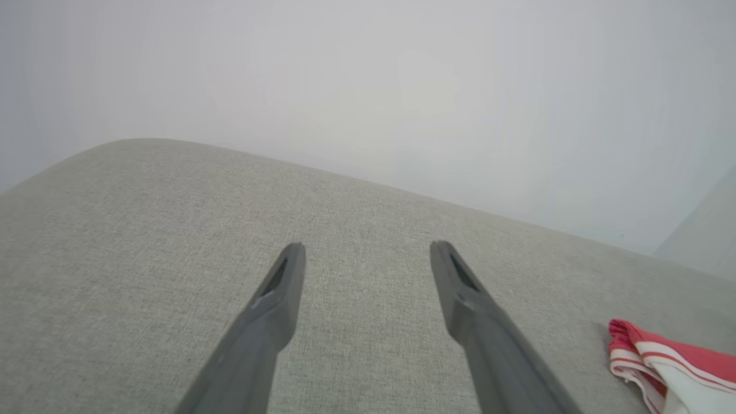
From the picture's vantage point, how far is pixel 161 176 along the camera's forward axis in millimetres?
320

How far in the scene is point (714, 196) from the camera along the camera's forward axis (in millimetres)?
626

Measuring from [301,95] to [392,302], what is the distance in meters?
0.41

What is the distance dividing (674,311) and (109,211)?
0.55 meters

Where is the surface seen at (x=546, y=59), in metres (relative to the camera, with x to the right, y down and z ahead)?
(0.284, -0.236, 0.491)

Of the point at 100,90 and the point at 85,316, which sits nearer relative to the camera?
the point at 85,316

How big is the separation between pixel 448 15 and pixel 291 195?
14.07 inches

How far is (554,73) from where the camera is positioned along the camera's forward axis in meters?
0.50

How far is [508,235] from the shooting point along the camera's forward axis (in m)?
0.36

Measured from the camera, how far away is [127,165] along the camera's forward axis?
32.9cm

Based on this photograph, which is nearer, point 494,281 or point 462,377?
point 462,377

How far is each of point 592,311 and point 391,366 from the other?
208mm

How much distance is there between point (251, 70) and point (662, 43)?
660 mm

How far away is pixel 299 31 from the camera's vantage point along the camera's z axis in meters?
0.47

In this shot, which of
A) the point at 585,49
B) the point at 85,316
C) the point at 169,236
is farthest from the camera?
the point at 585,49

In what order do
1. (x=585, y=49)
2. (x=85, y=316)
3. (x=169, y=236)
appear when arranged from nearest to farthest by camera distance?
(x=85, y=316) → (x=169, y=236) → (x=585, y=49)

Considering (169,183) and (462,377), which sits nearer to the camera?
(462,377)

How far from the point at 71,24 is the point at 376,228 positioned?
56.7 centimetres

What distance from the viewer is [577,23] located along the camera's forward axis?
0.46m

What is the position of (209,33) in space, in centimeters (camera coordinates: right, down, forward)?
(-24.3, -26.6, 46.9)

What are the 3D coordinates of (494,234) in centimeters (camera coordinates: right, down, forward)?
(14.1, 3.0, 35.5)

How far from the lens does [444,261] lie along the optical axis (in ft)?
0.30

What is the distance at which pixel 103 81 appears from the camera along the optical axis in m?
0.50
